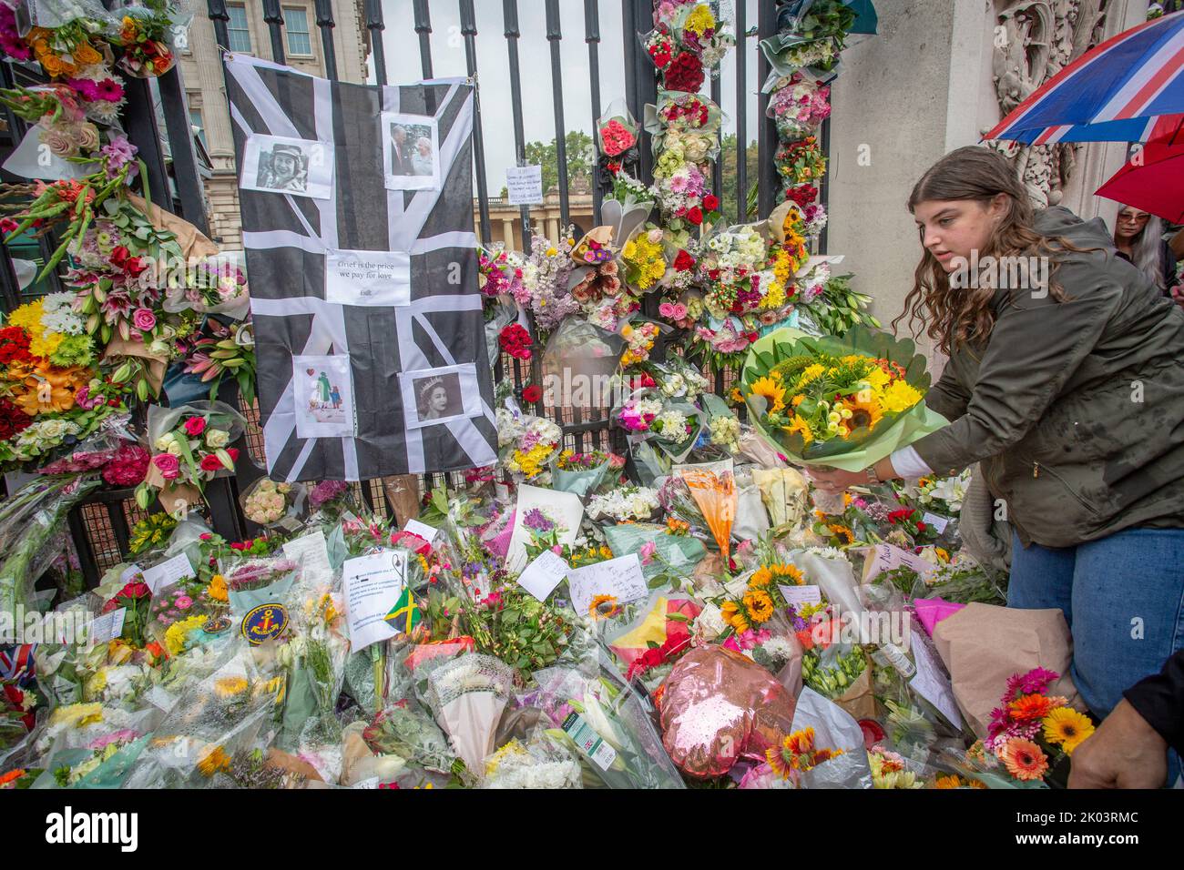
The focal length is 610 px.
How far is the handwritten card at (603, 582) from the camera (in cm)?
266.0
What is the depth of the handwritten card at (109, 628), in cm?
238.1
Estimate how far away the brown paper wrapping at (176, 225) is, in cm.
255.5
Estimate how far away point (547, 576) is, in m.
2.666
